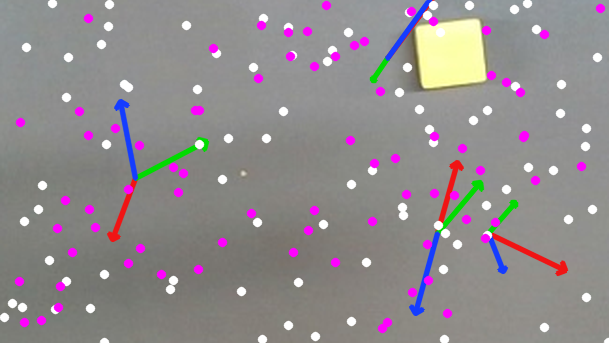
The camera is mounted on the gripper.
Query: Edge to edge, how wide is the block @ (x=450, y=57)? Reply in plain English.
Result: The width across the block @ (x=450, y=57) works out to 54 mm.
